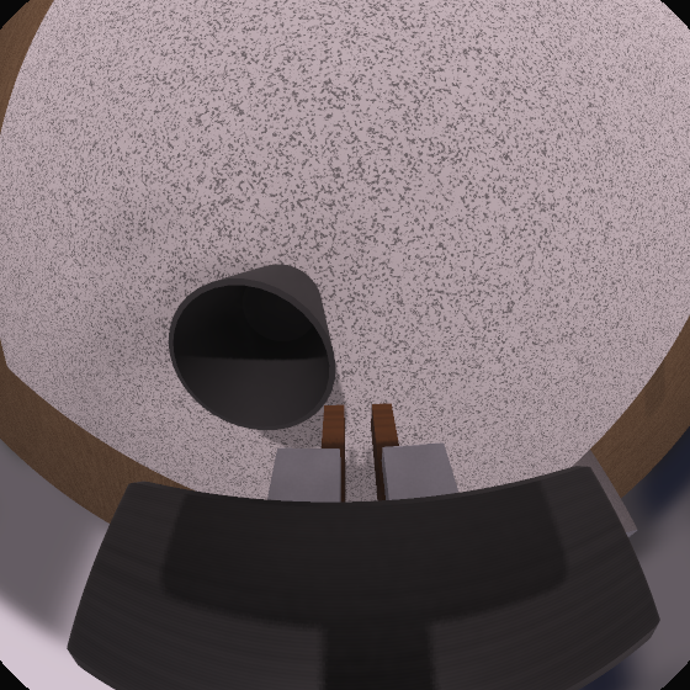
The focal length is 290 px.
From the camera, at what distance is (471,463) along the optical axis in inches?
11.68

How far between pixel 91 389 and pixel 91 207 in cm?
21.9

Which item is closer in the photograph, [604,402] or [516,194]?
[516,194]

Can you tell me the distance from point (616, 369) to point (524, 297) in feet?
0.617

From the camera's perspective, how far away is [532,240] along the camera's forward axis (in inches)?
6.97

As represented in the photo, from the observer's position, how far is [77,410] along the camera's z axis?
0.922 ft

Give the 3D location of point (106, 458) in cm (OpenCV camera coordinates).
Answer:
(-193.3, 92.4, 167.3)

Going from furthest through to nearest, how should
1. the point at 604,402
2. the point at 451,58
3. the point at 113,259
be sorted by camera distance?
1. the point at 604,402
2. the point at 113,259
3. the point at 451,58

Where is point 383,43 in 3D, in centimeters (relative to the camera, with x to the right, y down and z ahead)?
(2.5, -19.5, 11.4)

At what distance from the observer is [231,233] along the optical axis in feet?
0.594

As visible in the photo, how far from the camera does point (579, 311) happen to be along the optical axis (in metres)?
0.202

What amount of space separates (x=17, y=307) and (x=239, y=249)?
13.99 inches

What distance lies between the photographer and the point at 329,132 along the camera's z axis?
149 millimetres

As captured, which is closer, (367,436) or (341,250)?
(341,250)

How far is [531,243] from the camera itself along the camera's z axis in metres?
0.178

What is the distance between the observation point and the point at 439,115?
0.458ft

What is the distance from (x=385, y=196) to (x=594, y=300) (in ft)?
0.696
